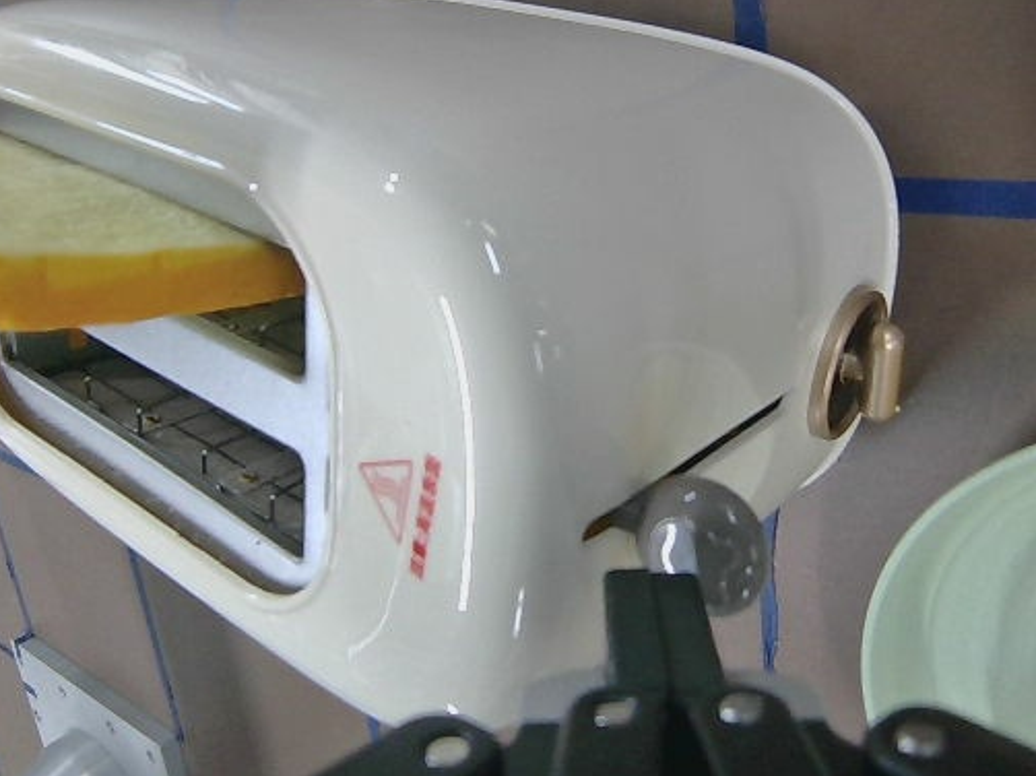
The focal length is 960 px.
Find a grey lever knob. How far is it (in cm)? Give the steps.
Pixel: (700, 537)
Edge pixels: (644, 495), (763, 583)
Size in pixels = sqrt((763 - 644)^2 + (583 - 495)^2) = 148 px
Actual size: about 2.4 cm
Distance = focal length * actual size / size in pixels = 960 * 2.4 / 148 = 15.6 cm
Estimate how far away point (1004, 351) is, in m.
0.260
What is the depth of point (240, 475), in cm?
22.8
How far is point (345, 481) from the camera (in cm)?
17.3
